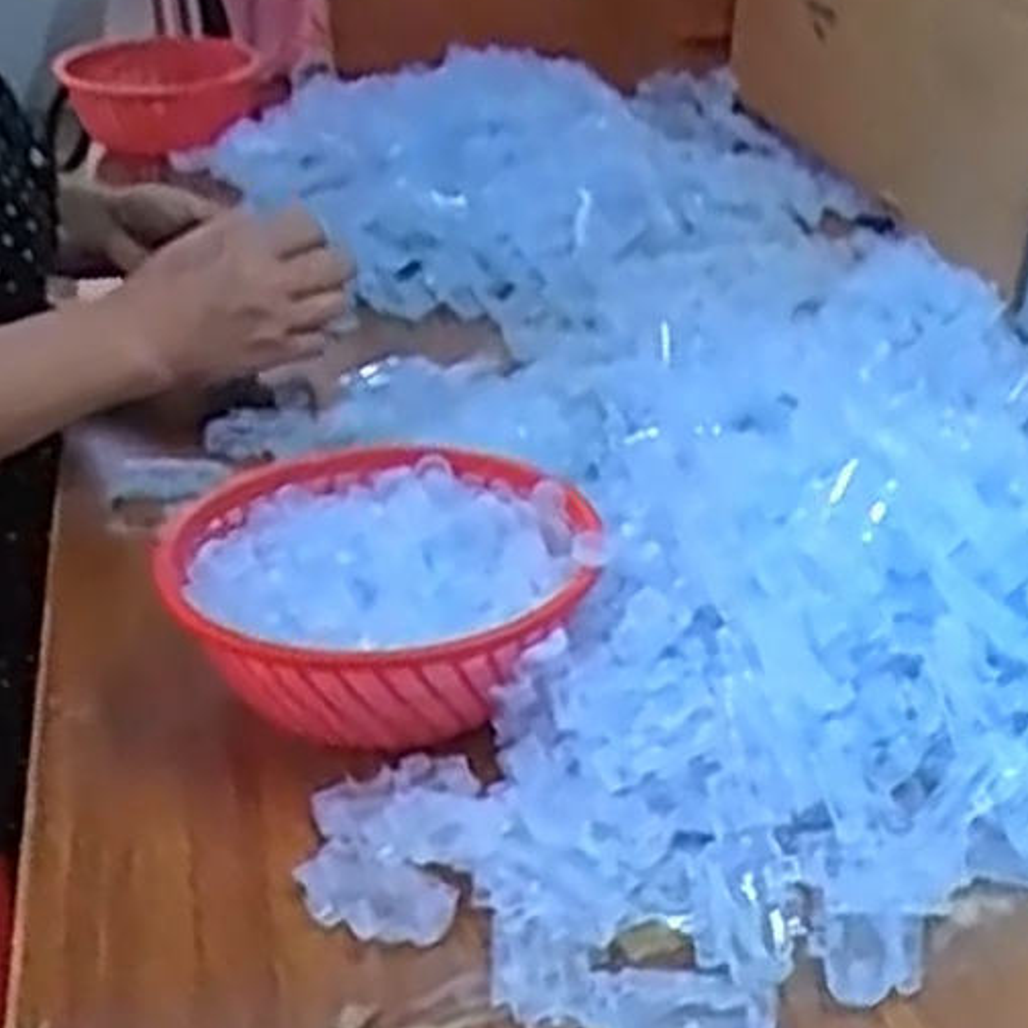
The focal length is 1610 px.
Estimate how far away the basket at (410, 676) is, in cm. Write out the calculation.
Endpoints: (152, 579), (597, 579)
True span ≈ 22.1 cm
Span in the image = 597 − 152 = 445 px
Depth = focal length × true span ÷ span in the image = 1610 × 22.1 ÷ 445 = 80.0 cm
